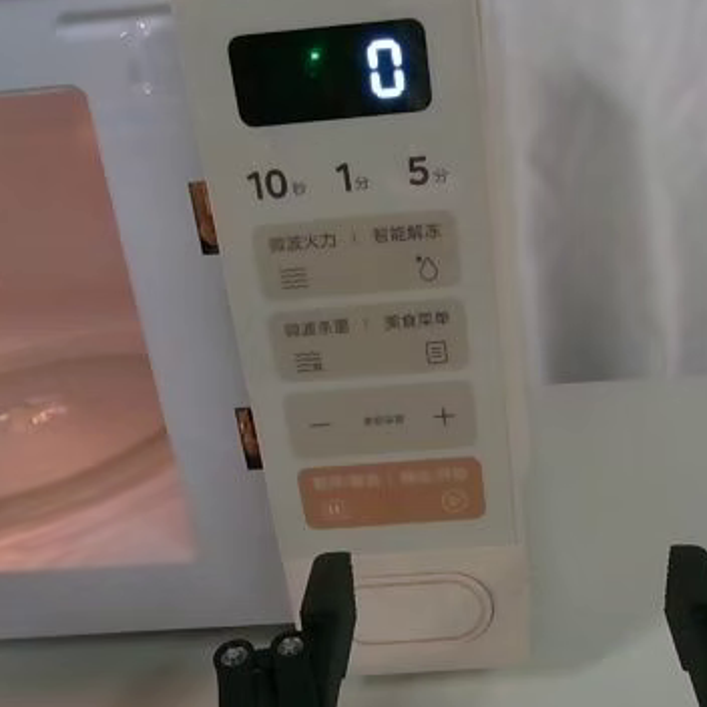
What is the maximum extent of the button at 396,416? 0.057 meters
